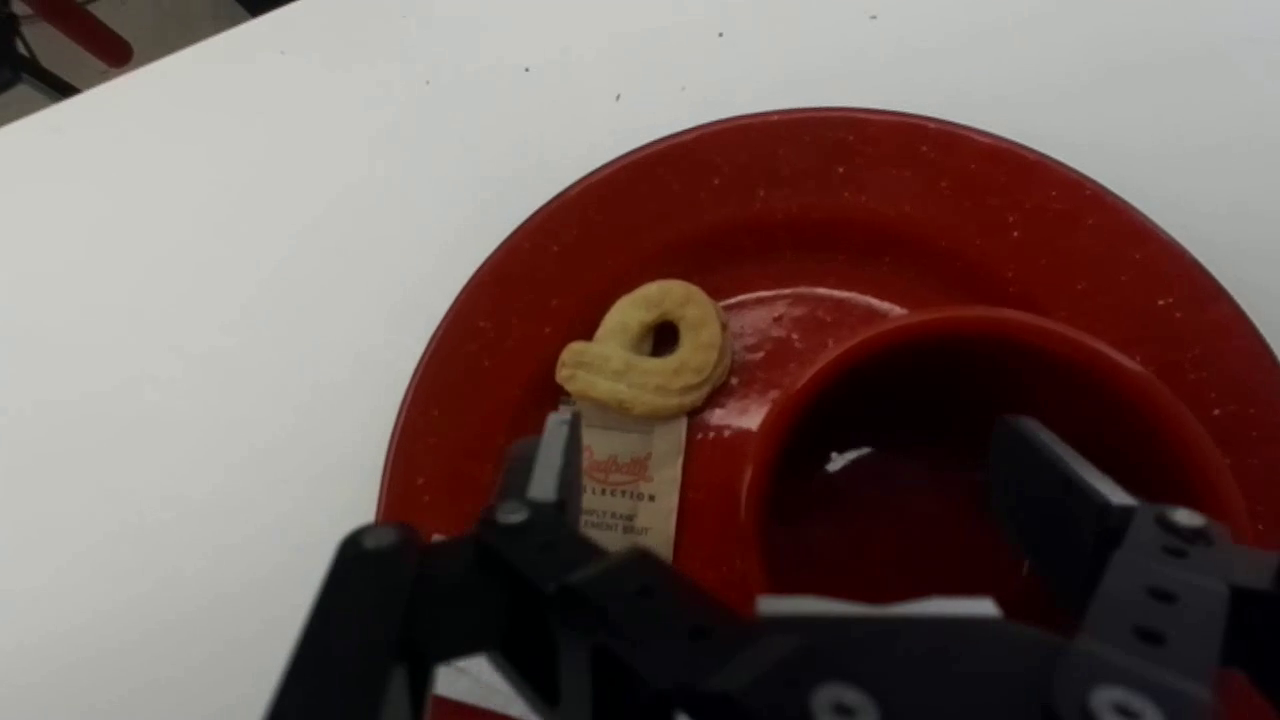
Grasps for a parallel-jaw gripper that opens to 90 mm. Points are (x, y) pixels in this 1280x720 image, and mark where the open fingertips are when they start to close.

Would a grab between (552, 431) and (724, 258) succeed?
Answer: Yes

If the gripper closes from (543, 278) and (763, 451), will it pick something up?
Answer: No

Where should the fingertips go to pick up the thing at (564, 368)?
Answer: [[540, 447], [751, 257]]

